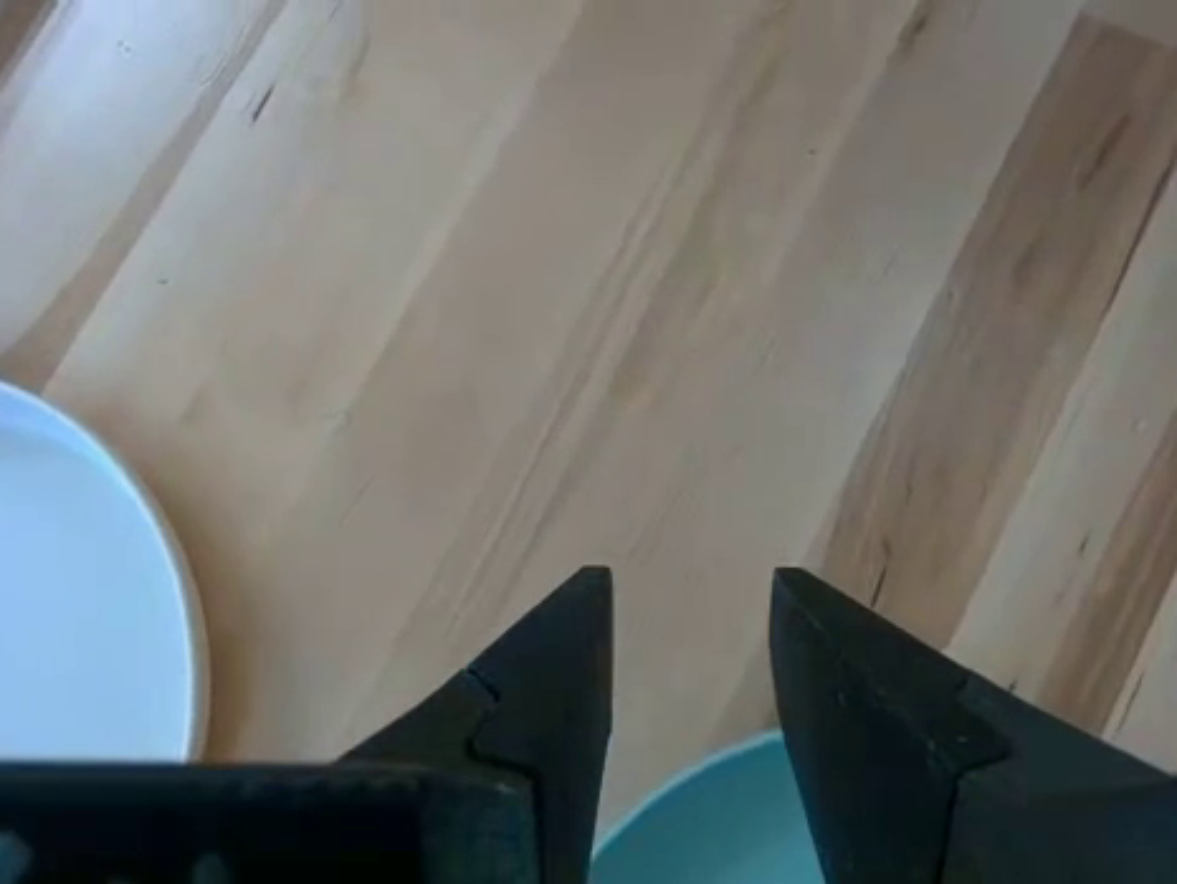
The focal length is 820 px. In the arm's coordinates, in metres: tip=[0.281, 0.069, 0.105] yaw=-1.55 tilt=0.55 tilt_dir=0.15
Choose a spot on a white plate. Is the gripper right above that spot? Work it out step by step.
White plate: at (11, 644)
Where the gripper would land: (702, 617)
Gap right in the image: about -0.198 m
Gap up in the image: about -0.007 m
Image right, in the arm's axes = (cos(yaw), sin(yaw)) = (cos(-1.55), sin(-1.55)) = (0.021, -1.000)
Image up, in the arm's axes = (-sin(yaw), cos(yaw)) = (1.000, 0.021)
Move = gap right * image right + gap up * image up = -0.198 * (0.021, -1.000) + (-0.007) * (1.000, 0.021) = (-0.011, 0.198) m
Goal = tip + move = (0.281, 0.069) + (-0.011, 0.198) = (0.270, 0.267) m
Distance to move = sqrt((-0.011)^2 + 0.198^2) = 0.198 m
Lined up (within 0.02 m)? 0.198 >= 0.02, so no
